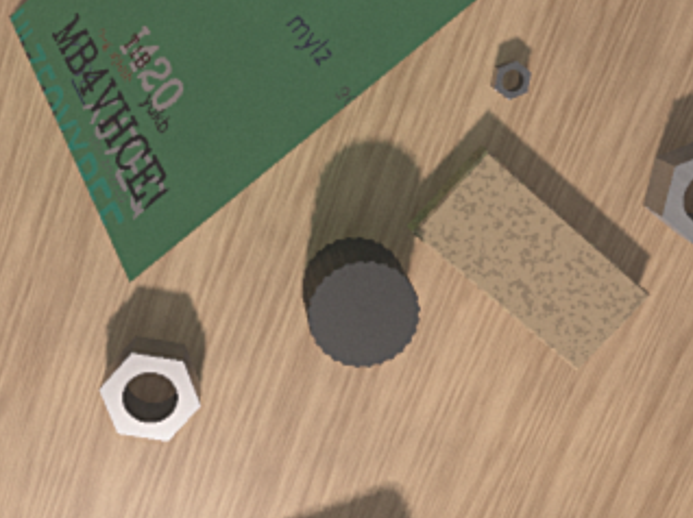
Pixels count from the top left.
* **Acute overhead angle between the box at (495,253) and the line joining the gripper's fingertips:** 42°
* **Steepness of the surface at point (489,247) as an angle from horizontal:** 0°
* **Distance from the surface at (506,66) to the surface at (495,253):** 0.054 m
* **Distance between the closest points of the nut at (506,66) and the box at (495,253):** 0.015 m
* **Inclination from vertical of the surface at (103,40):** 35°
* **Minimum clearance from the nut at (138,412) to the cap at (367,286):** 0.038 m
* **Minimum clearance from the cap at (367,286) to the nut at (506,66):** 0.055 m
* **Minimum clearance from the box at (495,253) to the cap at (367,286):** 0.009 m
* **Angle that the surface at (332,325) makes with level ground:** 0°
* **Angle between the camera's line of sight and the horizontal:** 71°
